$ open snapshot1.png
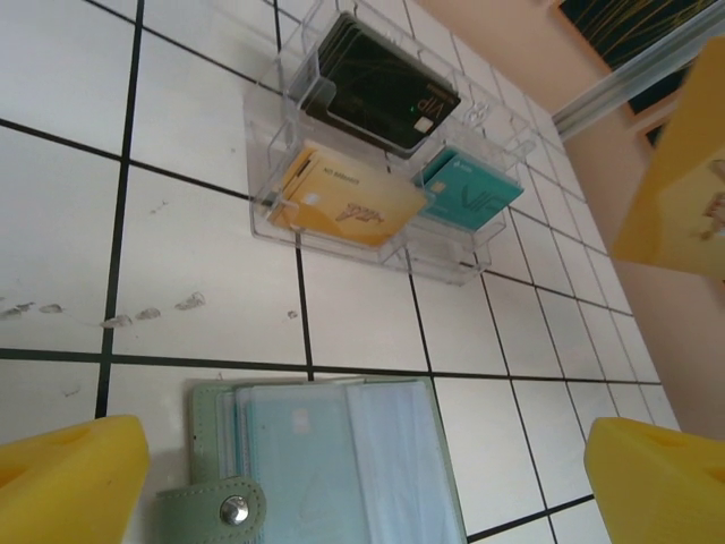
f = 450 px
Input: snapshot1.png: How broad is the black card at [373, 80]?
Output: 0.054 m
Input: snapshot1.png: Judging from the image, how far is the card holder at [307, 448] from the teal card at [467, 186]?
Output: 0.206 m
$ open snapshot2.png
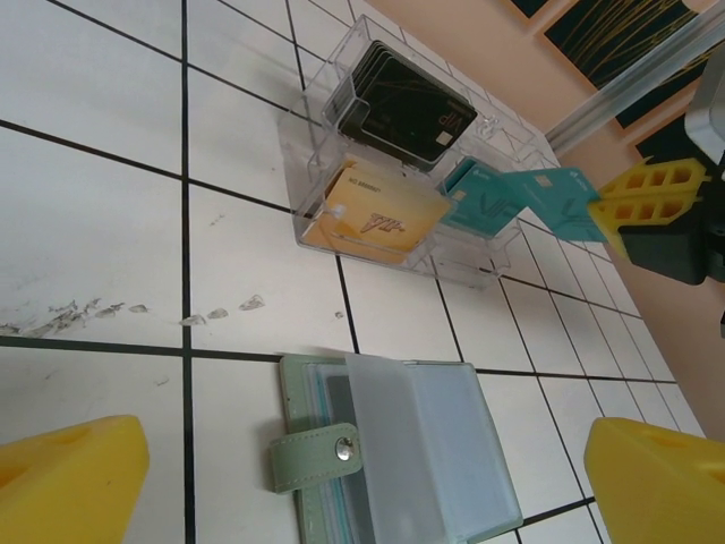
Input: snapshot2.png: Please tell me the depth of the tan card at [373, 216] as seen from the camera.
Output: 0.289 m
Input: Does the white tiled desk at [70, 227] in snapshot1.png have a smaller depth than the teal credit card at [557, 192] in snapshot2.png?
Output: yes
